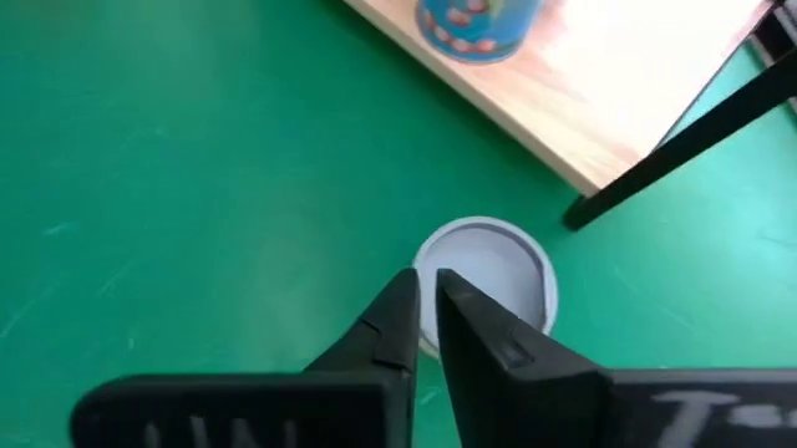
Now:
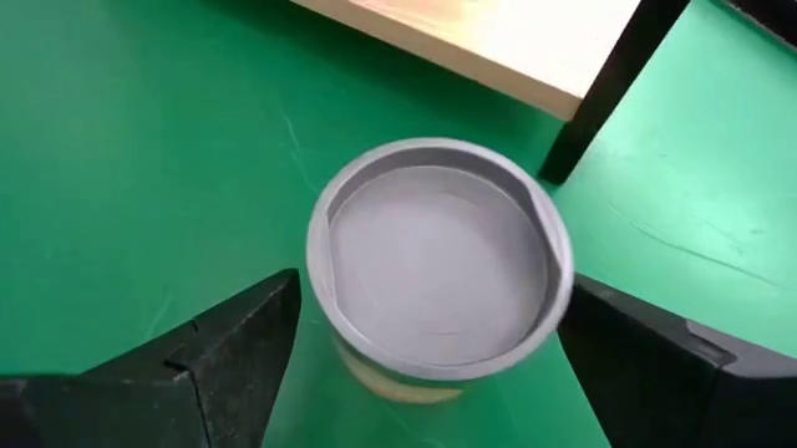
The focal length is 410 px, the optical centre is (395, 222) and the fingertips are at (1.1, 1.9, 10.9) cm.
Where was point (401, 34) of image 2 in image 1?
[487, 105]
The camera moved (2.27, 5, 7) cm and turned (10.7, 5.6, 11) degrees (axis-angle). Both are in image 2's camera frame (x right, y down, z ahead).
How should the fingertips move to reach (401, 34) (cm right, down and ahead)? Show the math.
In image 1: (487, 105)
Lens distortion: small
Without the rotation = (487, 105) rotated by (-10.7, -5.6, -11) degrees = (428, 174)
Parallax in y = 174 - 34 = 140 px
Pixels from centre = 174 - 222 = -48 px
Depth = (focal length * move down - pixels from centre * move ahead) / parallax = (410 * 5 - (-48) * 7) / 140 = (2050 - (-336)) / 140 = 2386 / 140 = 17.0 cm
Right of the camera = (x - centre x) * depth / focal length = (401 - 395) * 17.0 / 410 = 0.2 cm
Down from the camera = (y - centre y) * depth / focal length = (34 - 222) * 17.0 / 410 = -7.8 cm
Offset = (right, down, depth) - fingertips = (0.2, -7.8, 17.0) - (1.1, 1.9, 10.9) = (-0.9, -9.7, 6.1) cm
Between the fingers? no
